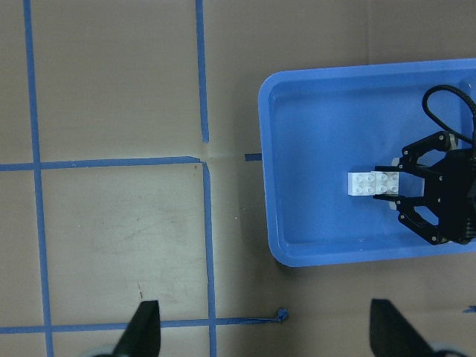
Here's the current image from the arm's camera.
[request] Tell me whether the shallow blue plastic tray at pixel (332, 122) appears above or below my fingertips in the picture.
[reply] In the picture, the shallow blue plastic tray at pixel (332, 122) is above the fingertips.
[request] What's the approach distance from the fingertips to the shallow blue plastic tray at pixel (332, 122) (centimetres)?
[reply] Looks like 35.1 centimetres.
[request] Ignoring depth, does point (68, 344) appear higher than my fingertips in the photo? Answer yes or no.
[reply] No.
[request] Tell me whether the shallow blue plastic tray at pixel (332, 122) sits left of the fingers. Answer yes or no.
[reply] No
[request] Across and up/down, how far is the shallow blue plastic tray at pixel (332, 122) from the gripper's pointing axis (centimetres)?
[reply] It's 11.8 centimetres right and 10.2 centimetres up in the gripper's frame.
